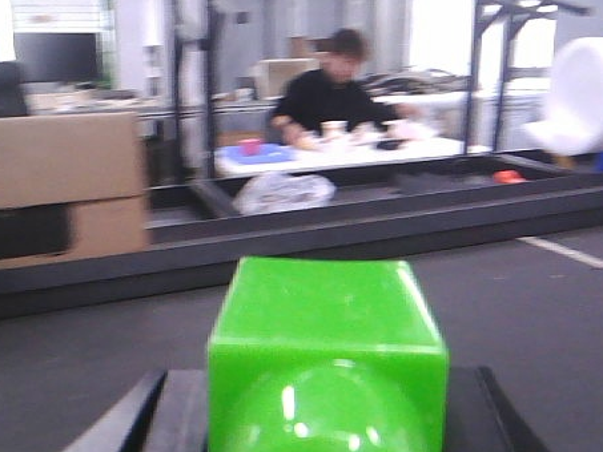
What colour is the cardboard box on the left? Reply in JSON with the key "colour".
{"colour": "brown"}

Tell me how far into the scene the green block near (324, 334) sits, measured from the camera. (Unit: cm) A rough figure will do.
10

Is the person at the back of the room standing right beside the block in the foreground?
No, the person is at a white table in the background.

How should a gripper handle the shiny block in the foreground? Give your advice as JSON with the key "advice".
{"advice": "Grip it evenly on two opposite sides and hold it steadily, since its glossy surface could be slippery."}

